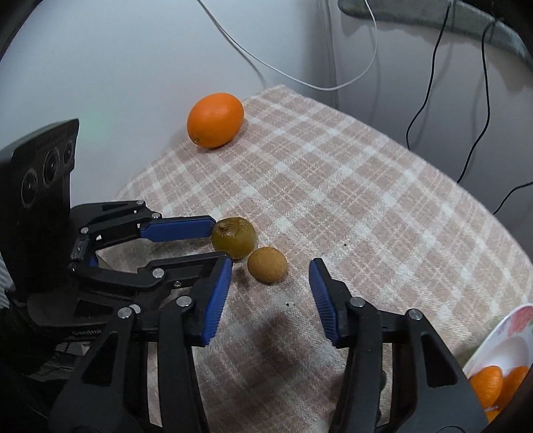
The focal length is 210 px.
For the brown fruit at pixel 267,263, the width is 2.7cm.
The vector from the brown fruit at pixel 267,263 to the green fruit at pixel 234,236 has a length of 3.1cm.
